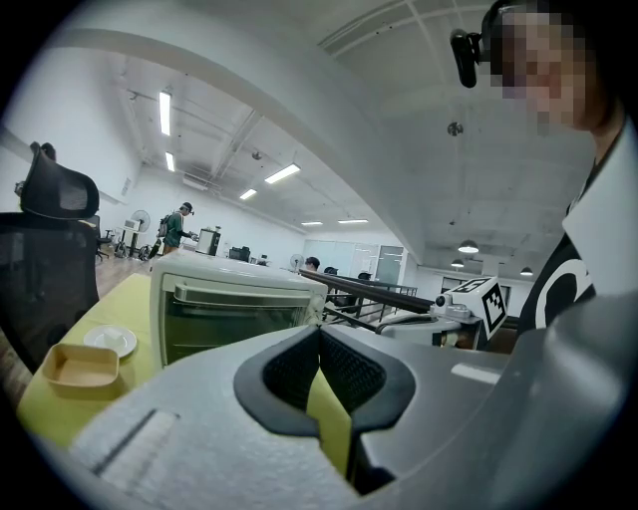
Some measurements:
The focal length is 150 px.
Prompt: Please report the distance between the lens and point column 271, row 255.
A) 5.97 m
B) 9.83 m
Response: A

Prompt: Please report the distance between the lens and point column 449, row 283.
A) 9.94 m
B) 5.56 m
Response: B

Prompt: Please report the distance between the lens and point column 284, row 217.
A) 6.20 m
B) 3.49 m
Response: A

